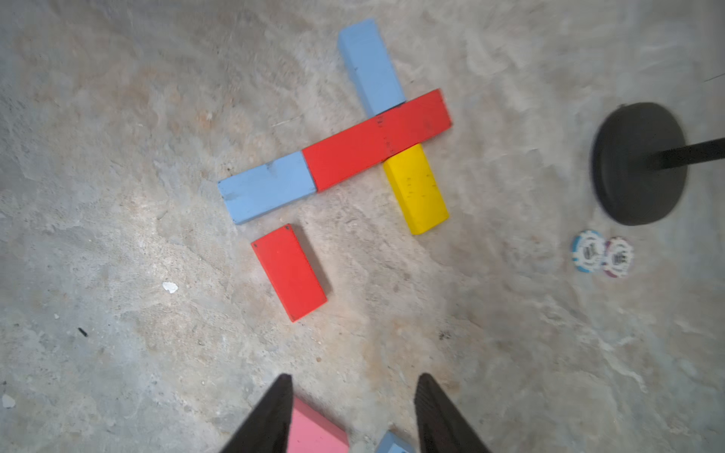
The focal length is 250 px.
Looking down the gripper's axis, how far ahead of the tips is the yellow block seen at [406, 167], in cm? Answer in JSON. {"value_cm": 13.7}
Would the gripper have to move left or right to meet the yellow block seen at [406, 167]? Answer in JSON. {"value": "right"}
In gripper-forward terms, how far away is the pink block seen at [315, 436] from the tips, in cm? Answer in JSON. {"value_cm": 4.3}
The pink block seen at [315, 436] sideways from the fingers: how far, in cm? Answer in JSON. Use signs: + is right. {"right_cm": -2.7}
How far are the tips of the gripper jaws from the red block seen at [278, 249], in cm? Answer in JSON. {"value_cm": 10.6}
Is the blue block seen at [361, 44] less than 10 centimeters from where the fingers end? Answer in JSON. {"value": false}
